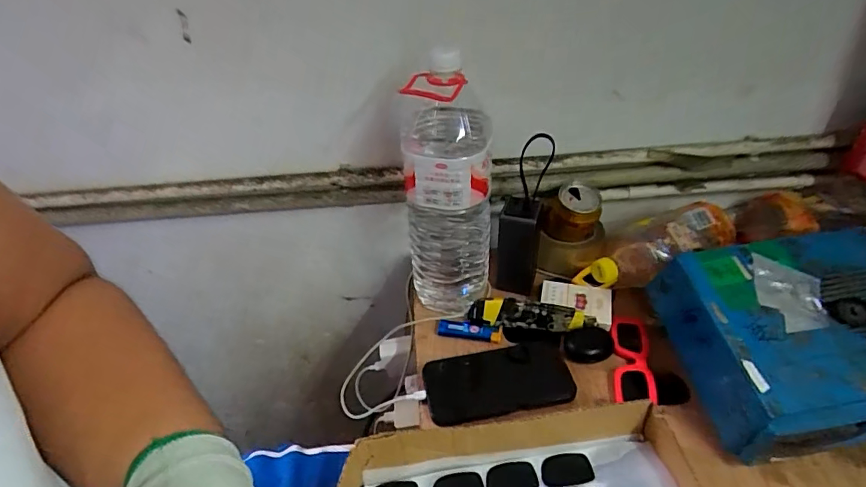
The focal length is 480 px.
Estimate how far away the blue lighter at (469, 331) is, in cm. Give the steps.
Edge pixels: (437, 326), (501, 335)
Actual size ≈ 8.3 cm
Size in the image = sqrt((501 - 437)^2 + (335 - 326)^2) = 65 px
Distance from the camera = focal length * actual size / size in the image = 480 * 8.3 / 65 = 61.3 cm
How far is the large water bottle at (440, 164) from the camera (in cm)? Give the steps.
Edge pixels: (447, 47), (447, 314)
Actual size ≈ 32.2 cm
Size in the image = 314 - 47 = 267 px
Distance from the camera = focal length * actual size / size in the image = 480 * 32.2 / 267 = 57.9 cm
